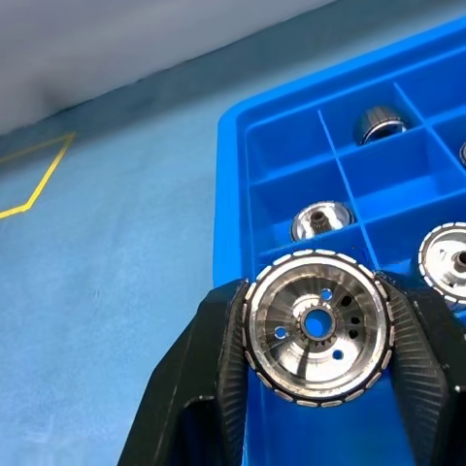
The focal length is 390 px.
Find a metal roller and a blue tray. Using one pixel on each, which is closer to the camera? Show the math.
Metal roller: pixel (318, 339), depth ≈ 9.7 cm
Blue tray: pixel (288, 152), depth ≈ 25.5 cm
Depths: 9.7 < 25.5
Answer: metal roller
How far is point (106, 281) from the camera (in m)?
0.286
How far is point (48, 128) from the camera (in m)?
0.555
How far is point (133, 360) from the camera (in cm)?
22.9
